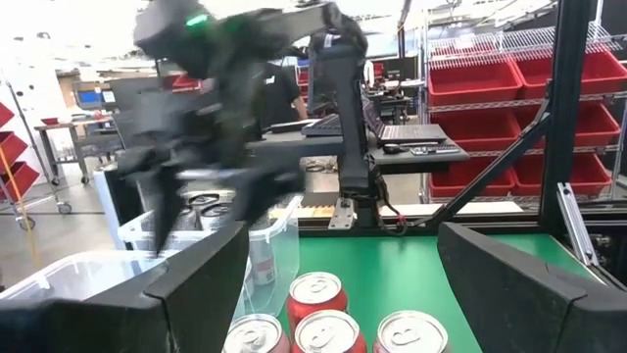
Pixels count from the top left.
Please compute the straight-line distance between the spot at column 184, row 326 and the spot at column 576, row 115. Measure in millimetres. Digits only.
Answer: 695
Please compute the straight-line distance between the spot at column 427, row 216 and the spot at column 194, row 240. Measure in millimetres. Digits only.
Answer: 484
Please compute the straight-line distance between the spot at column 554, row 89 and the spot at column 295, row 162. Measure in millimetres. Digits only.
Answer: 530
